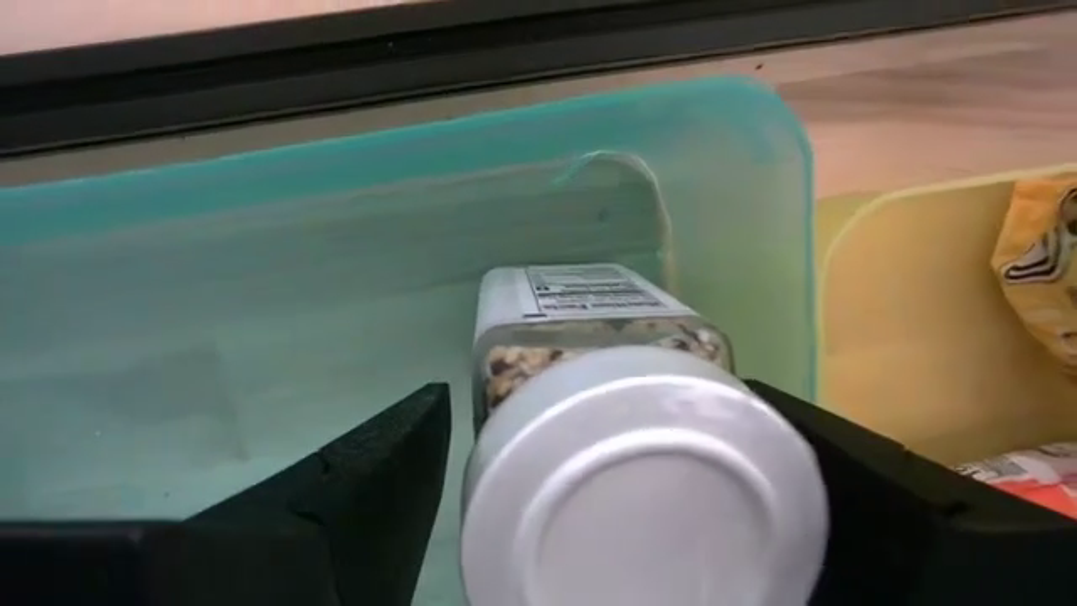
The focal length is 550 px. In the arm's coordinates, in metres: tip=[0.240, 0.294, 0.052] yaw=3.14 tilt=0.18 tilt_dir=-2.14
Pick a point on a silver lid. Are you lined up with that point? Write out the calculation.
Silver lid: at (641, 494)
Going straight down, the gripper lands at: (593, 403)
Gap right in the picture ≈ -0.003 m
Gap up in the picture ≈ 0.006 m, after correcting for the viewing angle (in raw pixels, the point is below the landing spot)
Picture right, in the arm's axes = (cos(yaw), sin(yaw)) = (cos(3.14), sin(3.14)) = (-1.000, 0.002)
Picture up, in the arm's axes = (-sin(yaw), cos(yaw)) = (-0.002, -1.000)
Move = gap right × picture right + gap up × picture up = -0.003 × (-1.000, 0.002) + 0.006 × (-0.002, -1.000) = (0.003, -0.006) m
Goal = tip + move = (0.240, 0.294) + (0.003, -0.006) = (0.243, 0.288) m
Length of the move = √(0.003² + (-0.006)²) = 0.007 m
Lined up (within 0.02 m)? 0.007 < 0.02, so yes
